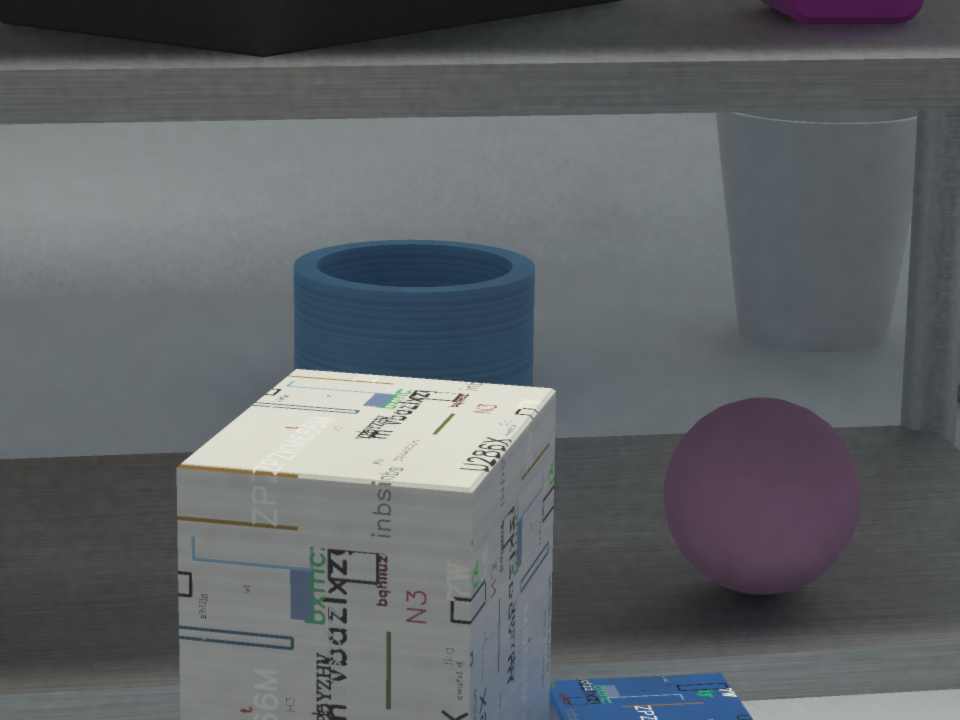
Seen from the camera, of point (360, 615) and point (623, 24) the further one is point (623, 24).
Seen from the camera, of the ball seen at (762, 496) and point (779, 243) the further one is point (779, 243).
Seen from the camera, of point (346, 306) and point (190, 632) the further one is point (346, 306).
Seen from the camera, of point (857, 257) and point (858, 433) the further one is point (857, 257).
